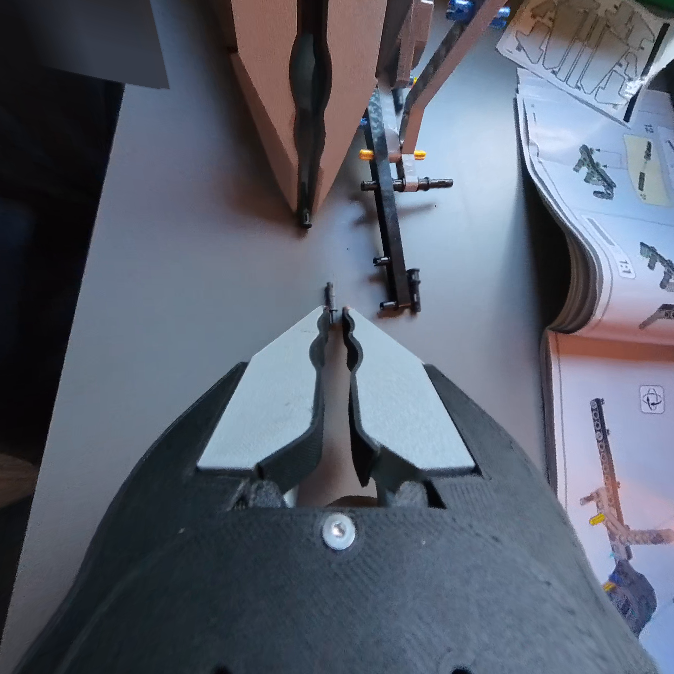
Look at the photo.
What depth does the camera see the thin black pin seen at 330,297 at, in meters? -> 0.154 meters.
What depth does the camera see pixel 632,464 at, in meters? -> 0.160 meters.
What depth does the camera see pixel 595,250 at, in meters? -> 0.141 meters.
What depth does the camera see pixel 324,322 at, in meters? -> 0.122 meters.
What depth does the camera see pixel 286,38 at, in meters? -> 0.111 meters.
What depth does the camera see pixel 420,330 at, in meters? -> 0.159 meters.
